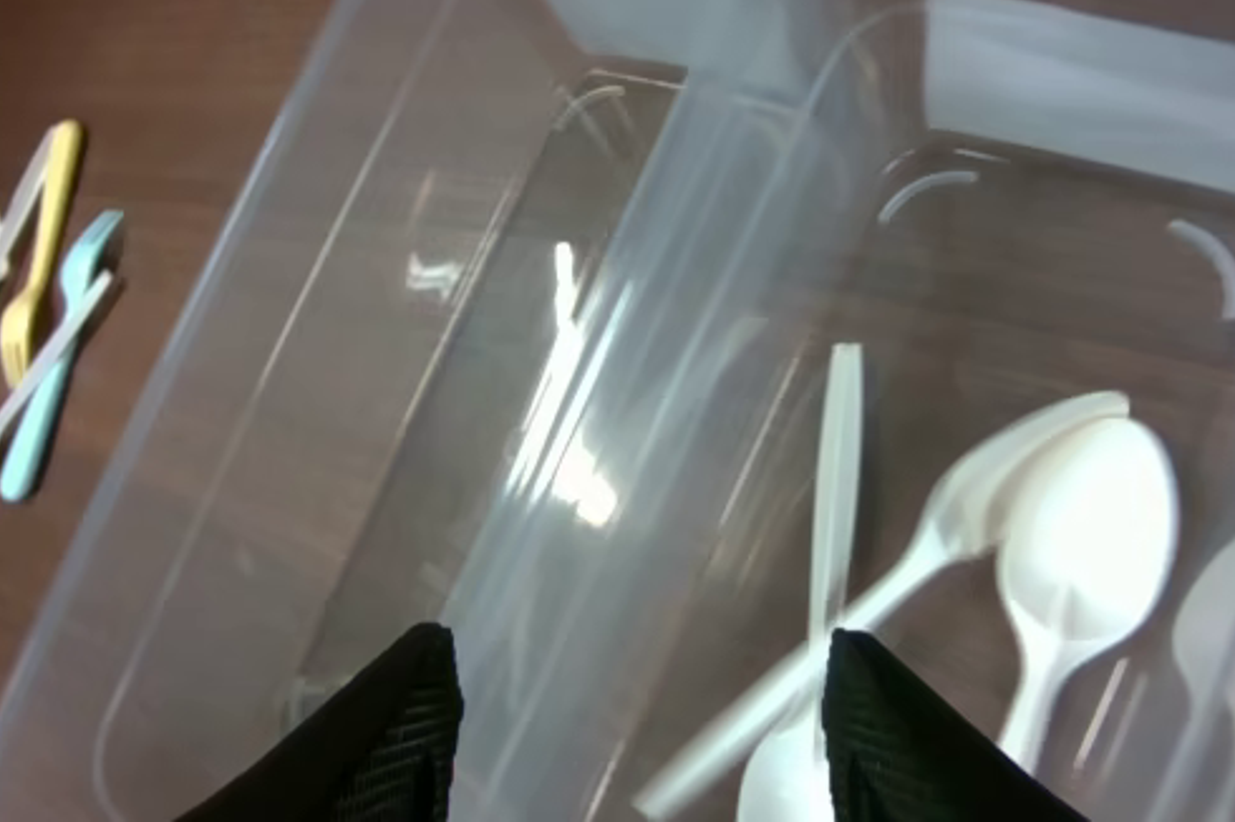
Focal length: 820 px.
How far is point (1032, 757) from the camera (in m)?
0.205
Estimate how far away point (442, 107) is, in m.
0.285
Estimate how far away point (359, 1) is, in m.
0.247
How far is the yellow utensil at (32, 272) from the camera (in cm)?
47.0
